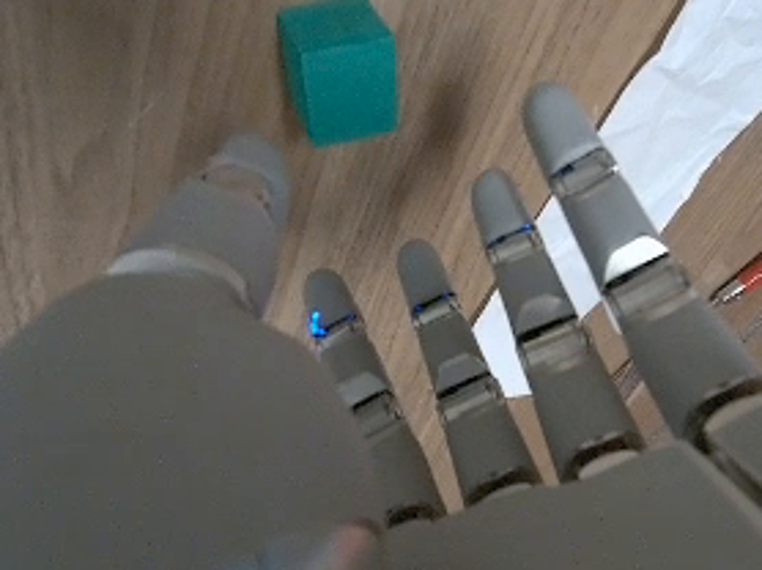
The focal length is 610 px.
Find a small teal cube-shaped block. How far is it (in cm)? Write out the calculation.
Pixel: (338, 39)
Edge pixels: (289, 79), (392, 62)
Apparent size = sqrt((392 - 289)^2 + (79 - 62)^2) = 104 px
Real size: about 2.7 cm
Distance = focal length * real size / apparent size = 610 * 2.7 / 104 = 15.8 cm
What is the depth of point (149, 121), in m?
0.17
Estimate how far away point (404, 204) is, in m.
0.23
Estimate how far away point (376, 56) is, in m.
0.16
